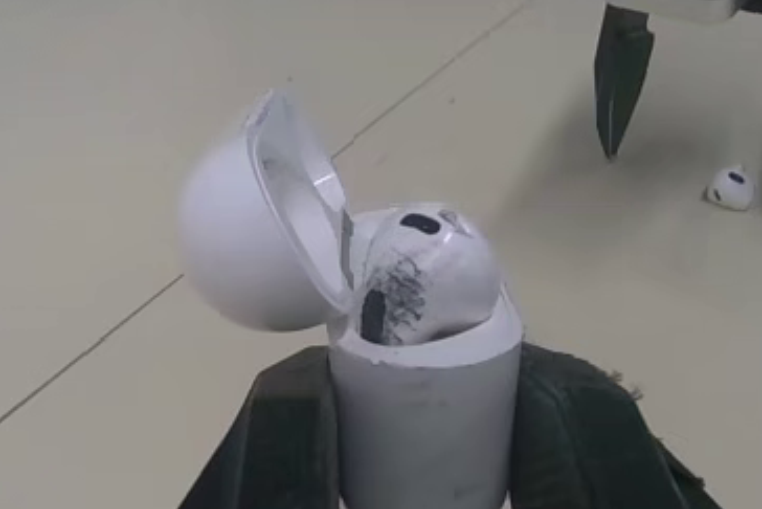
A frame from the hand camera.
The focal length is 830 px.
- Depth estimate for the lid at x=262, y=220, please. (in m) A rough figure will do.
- 0.08m
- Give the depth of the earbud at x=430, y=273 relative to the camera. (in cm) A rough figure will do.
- 8cm
